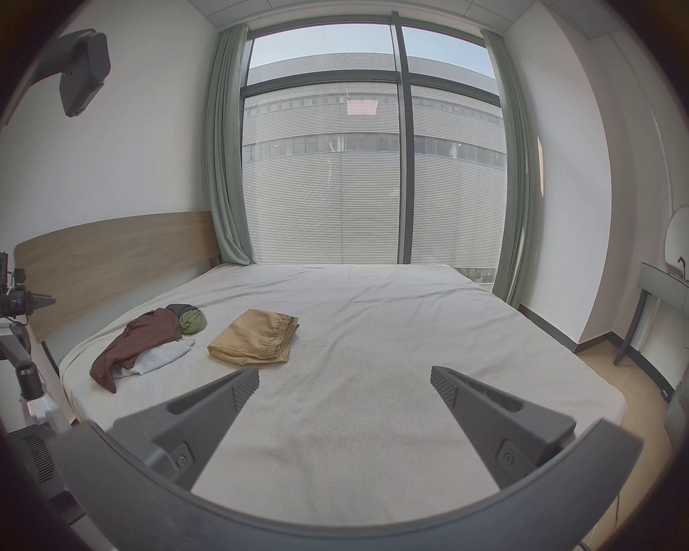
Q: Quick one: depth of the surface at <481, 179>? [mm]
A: The depth of the surface at <481, 179> is 1249 mm.
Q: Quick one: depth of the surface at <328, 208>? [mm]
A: The depth of the surface at <328, 208> is 1486 mm.
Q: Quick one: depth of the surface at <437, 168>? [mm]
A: The depth of the surface at <437, 168> is 1263 mm.
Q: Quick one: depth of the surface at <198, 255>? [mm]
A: The depth of the surface at <198, 255> is 1224 mm.
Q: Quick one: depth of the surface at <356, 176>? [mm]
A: The depth of the surface at <356, 176> is 1405 mm.
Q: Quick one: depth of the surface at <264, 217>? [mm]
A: The depth of the surface at <264, 217> is 1516 mm.
